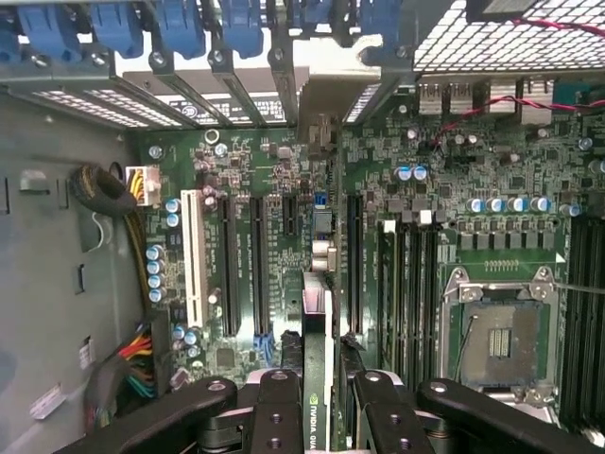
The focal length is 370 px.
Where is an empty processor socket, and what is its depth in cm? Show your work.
Position in the image: (495, 340)
Edges: (502, 386), (505, 300)
Size in pixels = √((505 − 502)² + (386 − 300)²) = 86 px
Actual size ≈ 5.9 cm
Distance = focal length × actual size ÷ size in pixels = 370 × 5.9 ÷ 86 = 25.4 cm
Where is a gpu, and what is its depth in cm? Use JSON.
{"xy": [316, 330], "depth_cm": 12.9}
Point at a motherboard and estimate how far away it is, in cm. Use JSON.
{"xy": [443, 188], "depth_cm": 23.5}
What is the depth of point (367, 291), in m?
0.242
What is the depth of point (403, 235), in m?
0.234
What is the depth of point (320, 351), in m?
0.129
